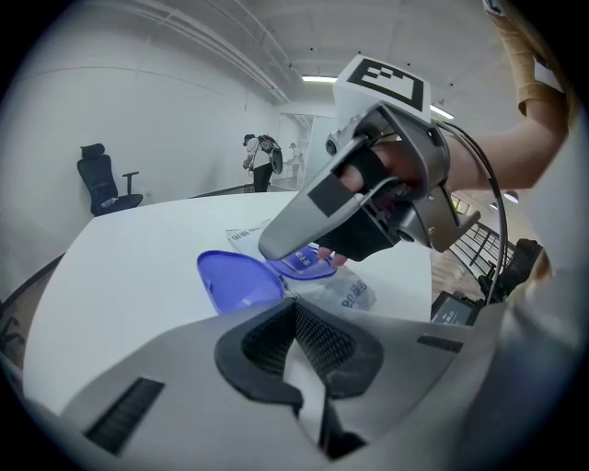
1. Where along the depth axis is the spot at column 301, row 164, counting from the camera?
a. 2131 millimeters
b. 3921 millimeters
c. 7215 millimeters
b.
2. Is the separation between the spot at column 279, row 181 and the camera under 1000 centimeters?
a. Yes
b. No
a.
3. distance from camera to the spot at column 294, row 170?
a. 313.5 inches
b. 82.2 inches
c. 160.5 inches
c.
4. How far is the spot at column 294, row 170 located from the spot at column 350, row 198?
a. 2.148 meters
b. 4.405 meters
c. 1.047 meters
b.
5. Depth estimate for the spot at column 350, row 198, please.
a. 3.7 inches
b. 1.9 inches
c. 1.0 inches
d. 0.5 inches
a.
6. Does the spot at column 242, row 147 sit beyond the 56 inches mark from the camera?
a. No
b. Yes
b.
